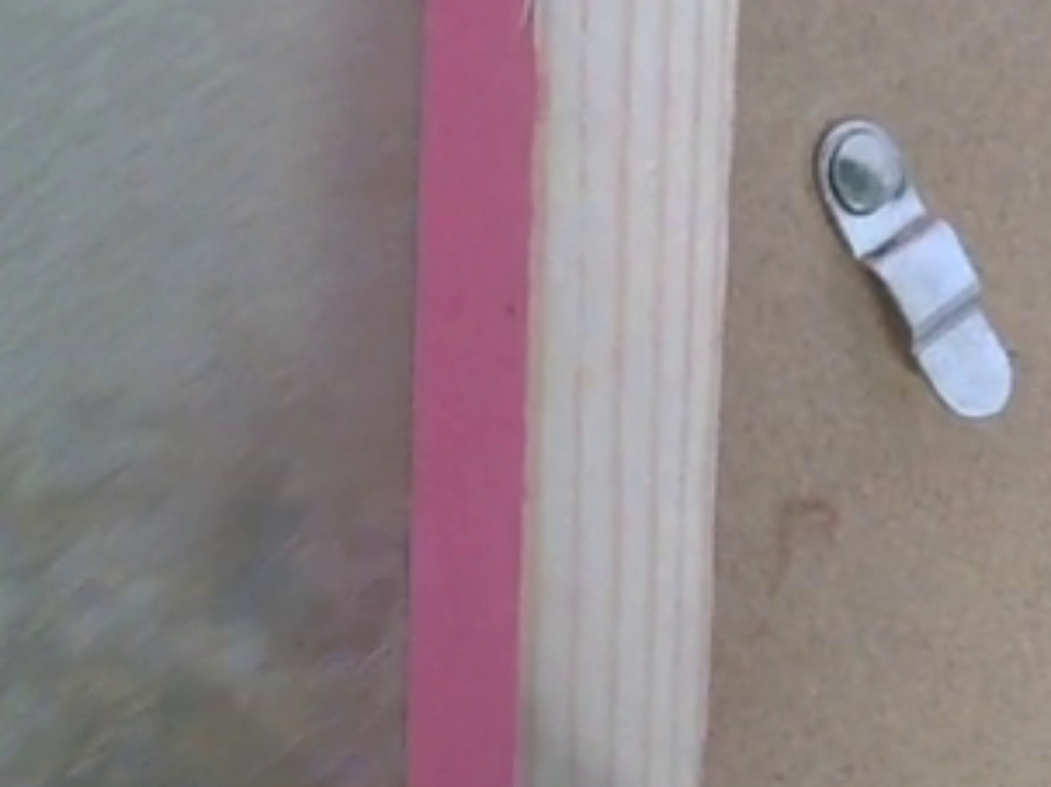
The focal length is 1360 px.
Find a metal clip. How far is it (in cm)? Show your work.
Location: (913, 251)
Edge pixels: (834, 126), (1001, 406)
Size in pixels = √((1001 - 834)² + (406 - 126)²) = 326 px
Physical size ≈ 2.9 cm
Depth = focal length × physical size / size in pixels = 1360 × 2.9 / 326 = 12.1 cm
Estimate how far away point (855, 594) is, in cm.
11.8
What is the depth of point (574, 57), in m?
0.09
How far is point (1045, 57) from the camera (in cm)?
12.1
